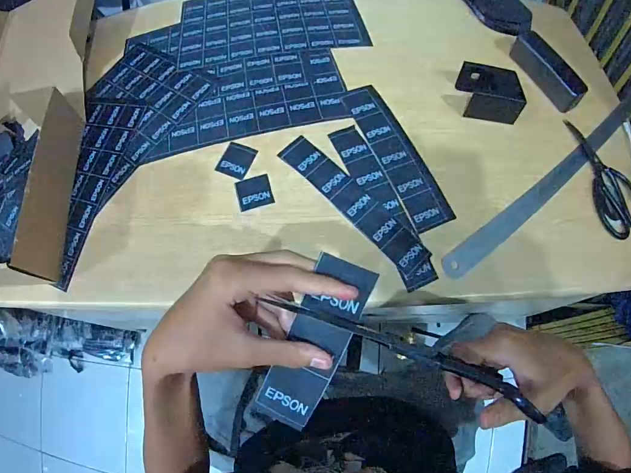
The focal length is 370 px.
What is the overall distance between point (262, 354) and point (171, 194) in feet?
0.90

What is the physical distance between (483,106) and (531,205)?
0.14 m

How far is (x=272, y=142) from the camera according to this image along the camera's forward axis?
44.9 centimetres

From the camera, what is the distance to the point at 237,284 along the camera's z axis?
21.9 cm

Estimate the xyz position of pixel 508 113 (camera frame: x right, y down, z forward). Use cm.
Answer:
(25.9, -16.3, 42.5)

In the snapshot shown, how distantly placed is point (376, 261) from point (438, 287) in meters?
0.07

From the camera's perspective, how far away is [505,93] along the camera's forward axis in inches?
16.27

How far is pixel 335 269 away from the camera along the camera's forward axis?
0.23 m

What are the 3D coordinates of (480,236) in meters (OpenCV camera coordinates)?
(0.193, -0.004, 0.403)

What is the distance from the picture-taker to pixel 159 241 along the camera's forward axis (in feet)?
1.32

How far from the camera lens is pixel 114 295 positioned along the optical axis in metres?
0.39

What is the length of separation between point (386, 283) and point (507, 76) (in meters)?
0.32

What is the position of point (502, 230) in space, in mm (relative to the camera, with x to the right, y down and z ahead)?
(224, -11, 405)

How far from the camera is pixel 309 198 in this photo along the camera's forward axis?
1.368ft

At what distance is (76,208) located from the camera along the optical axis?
428mm

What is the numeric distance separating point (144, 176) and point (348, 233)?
26.4cm

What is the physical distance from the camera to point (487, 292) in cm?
39.4
